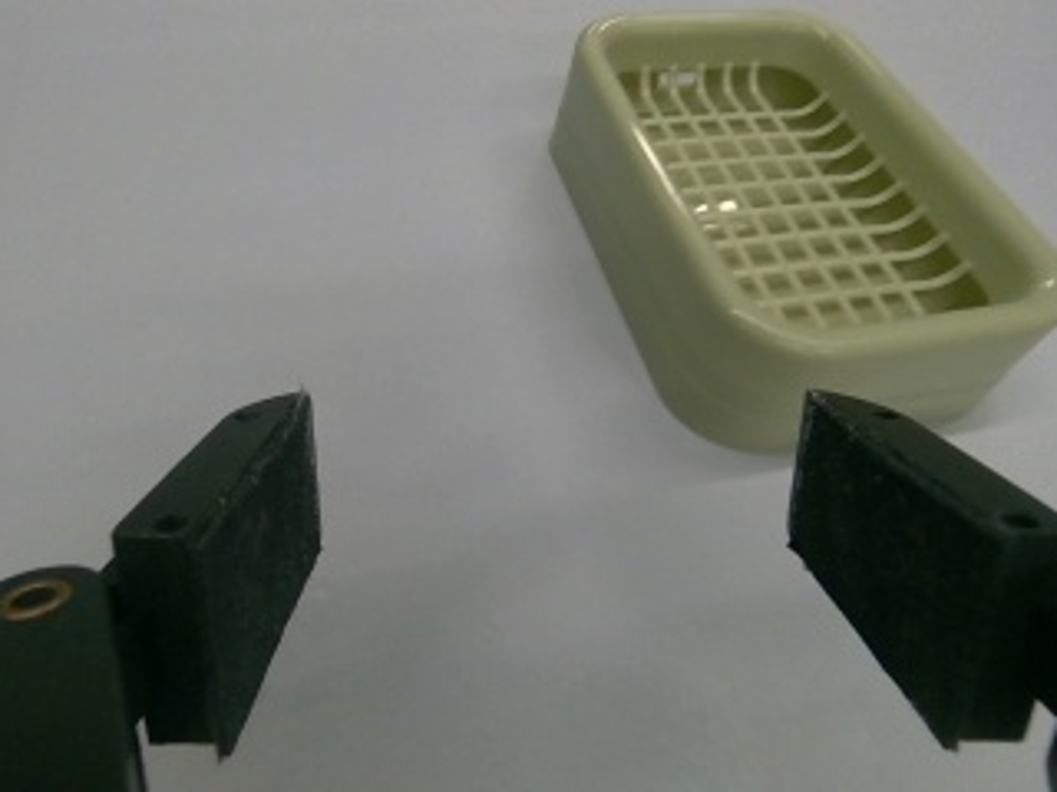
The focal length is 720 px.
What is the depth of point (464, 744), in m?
0.118
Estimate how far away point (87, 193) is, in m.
0.184
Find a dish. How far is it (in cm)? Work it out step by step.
Position in the image: (804, 232)
Edge pixels: (578, 40), (952, 413)
Span in the image = √((952 - 578)² + (413 - 40)²) = 528 px
Actual span ≈ 12.8 cm
Distance from the camera = focal length × actual span / span in the image = 720 × 12.8 / 528 = 17.5 cm
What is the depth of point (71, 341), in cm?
15.7
